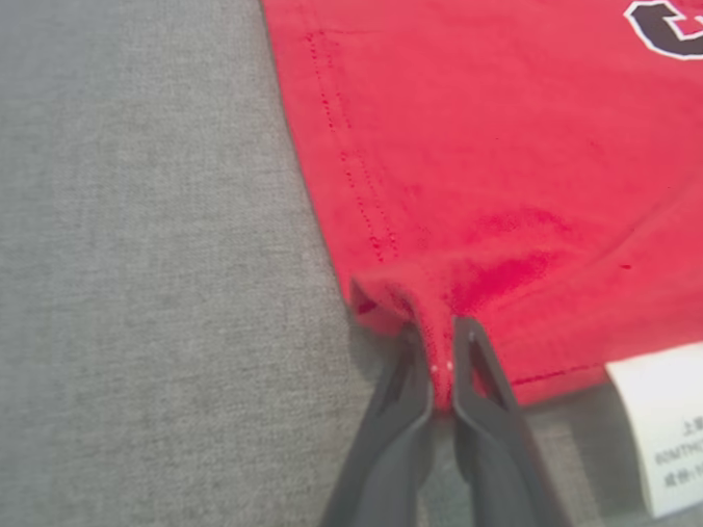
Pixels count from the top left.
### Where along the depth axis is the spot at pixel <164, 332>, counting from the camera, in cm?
13.5 centimeters or so.

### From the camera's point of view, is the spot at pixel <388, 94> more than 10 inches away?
no

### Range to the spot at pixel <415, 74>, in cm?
The camera is 17.8 centimeters from the spot at pixel <415, 74>.

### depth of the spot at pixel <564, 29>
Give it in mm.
The camera is 189 millimeters from the spot at pixel <564, 29>.

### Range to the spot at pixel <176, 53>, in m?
It's about 0.192 meters away.

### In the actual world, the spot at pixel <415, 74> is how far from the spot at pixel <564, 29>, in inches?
roughly 2.6 inches

